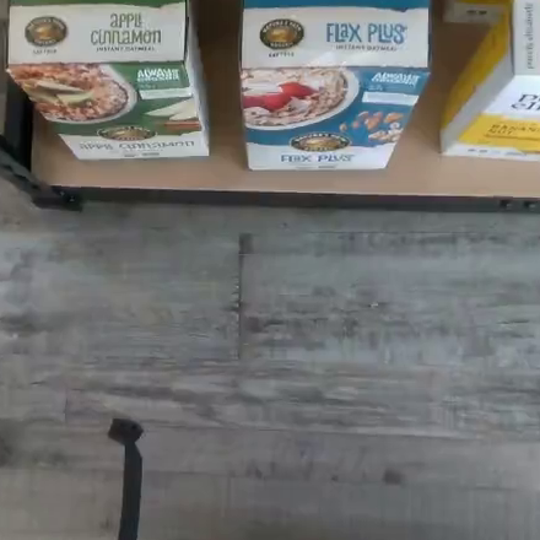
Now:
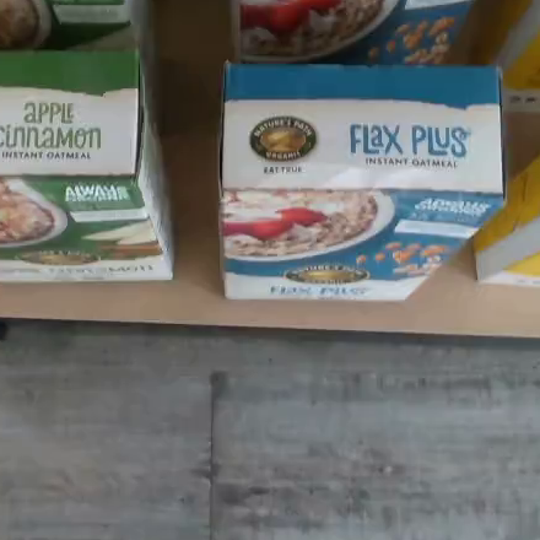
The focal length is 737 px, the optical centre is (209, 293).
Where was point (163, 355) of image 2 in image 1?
[202, 221]
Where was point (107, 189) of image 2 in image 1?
[165, 71]
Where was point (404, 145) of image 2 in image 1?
[362, 36]
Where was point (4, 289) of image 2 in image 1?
[84, 165]
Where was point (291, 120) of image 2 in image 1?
[287, 21]
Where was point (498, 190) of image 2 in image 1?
[424, 65]
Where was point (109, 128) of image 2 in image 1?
[166, 29]
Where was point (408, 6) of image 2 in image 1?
out of view
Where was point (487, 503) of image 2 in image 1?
[450, 329]
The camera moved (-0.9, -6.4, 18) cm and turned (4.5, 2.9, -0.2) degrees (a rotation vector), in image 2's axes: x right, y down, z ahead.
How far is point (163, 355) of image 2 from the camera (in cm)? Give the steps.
Same point in image 1: (202, 221)
Lens distortion: small
Without the rotation = (202, 221) rotated by (-4.5, -2.9, 0.2) degrees = (165, 279)
Disparity in y = 279 − 355 = -76 px
Pixels from centre = 279 − 293 = -14 px
Depth = (focal length × move down − pixels from centre × move ahead) / disparity = (737 × (-6.4) − (-14) × 18) / (-76) = (-4716.8 − (-252)) / (-76) = -4464.8 / (-76) = 58.7 cm
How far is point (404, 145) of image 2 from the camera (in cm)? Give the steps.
Same point in image 1: (362, 36)
Lens distortion: small
Without the rotation = (362, 36) rotated by (-4.5, -2.9, 0.2) degrees = (321, 102)
Disparity in x = 321 − 404 = -83 px
Pixels from centre = 321 − 209 = 112 px
Depth = (focal length × move right − pixels from centre × move ahead) / disparity = (737 × (-0.9) − 112 × 18) / (-83) = (-663.3 − 2016) / (-83) = -2679.3 / (-83) = 32.3 cm
